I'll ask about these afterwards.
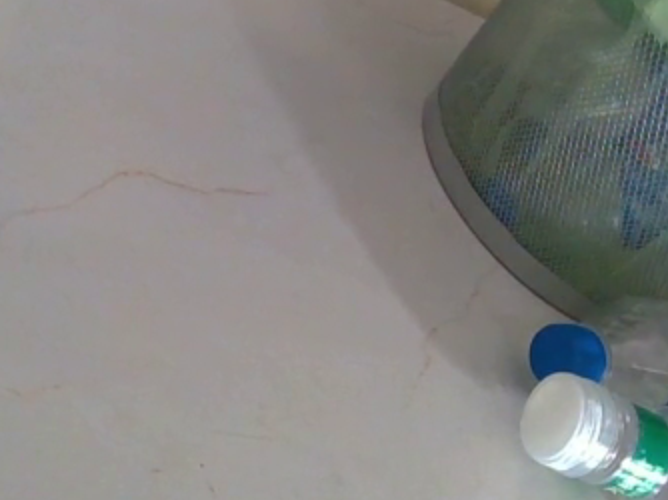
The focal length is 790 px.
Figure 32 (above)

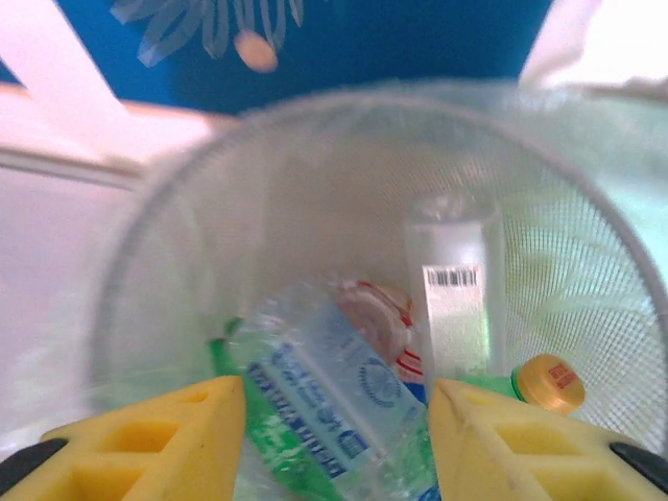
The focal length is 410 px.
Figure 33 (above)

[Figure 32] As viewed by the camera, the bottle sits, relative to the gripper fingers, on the right.
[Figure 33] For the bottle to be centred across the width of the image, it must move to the left.
